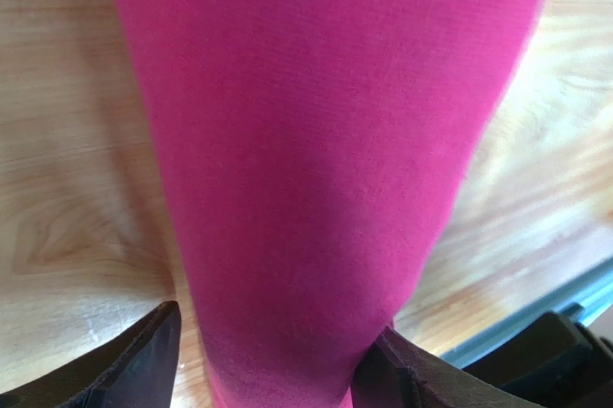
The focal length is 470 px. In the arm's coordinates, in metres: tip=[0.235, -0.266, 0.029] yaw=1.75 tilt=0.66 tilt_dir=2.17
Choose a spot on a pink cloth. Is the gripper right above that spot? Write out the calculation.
Pink cloth: at (324, 91)
Going straight down, the gripper lands at: (262, 316)
Error right in the image ≈ -0.002 m
Error up in the image ≈ 0.077 m
Image right, in the arm's axes = (cos(yaw), sin(yaw)) = (cos(1.75), sin(1.75)) = (-0.178, 0.984)
Image up, in the arm's axes = (-sin(yaw), cos(yaw)) = (-0.984, -0.178)
Move = error right × image right + error up × image up = -0.002 × (-0.178, 0.984) + 0.077 × (-0.984, -0.178) = (-0.075, -0.016) m
Target = tip + move = (0.235, -0.266) + (-0.075, -0.016) = (0.160, -0.282) m
Distance to move = √((-0.075)² + (-0.016)²) = 0.077 m
Lined up (within 0.02 m)? 0.077 ≥ 0.02, so no
